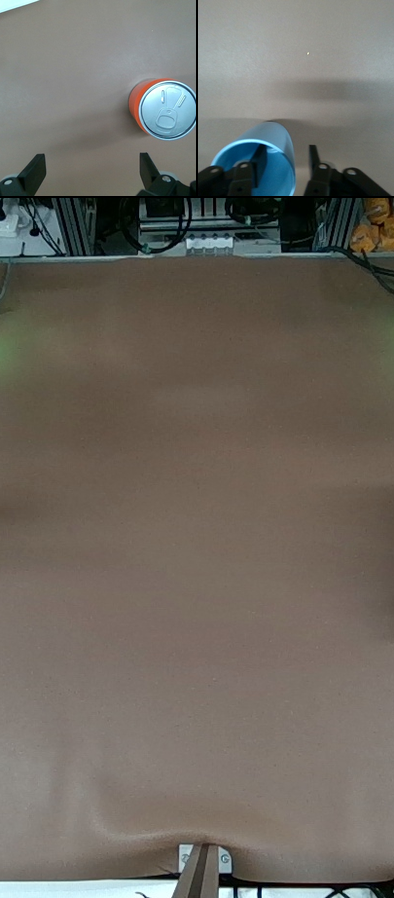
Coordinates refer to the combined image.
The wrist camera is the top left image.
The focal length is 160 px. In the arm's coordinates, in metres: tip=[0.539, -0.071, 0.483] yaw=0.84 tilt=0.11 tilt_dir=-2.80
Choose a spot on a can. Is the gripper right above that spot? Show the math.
Can: at (164, 109)
Where the gripper would land: (111, 104)
Error right in the image ≈ 0.153 m
Error up in the image ≈ 0.007 m (as if seen from straight overhead; perspective puts the point's pixel below the landing spot)
Image right, in the arm's axes = (cos(yaw), sin(yaw)) = (cos(0.84), sin(0.84)) = (0.667, 0.745)
Image up, in the arm's axes = (-sin(yaw), cos(yaw)) = (-0.745, 0.667)
Move = error right × image right + error up × image up = 0.153 × (0.667, 0.745) + 0.007 × (-0.745, 0.667) = (0.097, 0.119) m
Goal = tip + move = (0.539, -0.071) + (0.097, 0.119) = (0.636, 0.048) m
Length of the move = √(0.097² + 0.119²) = 0.154 m
Lined up (within 0.02 m)? 0.154 ≥ 0.02, so no
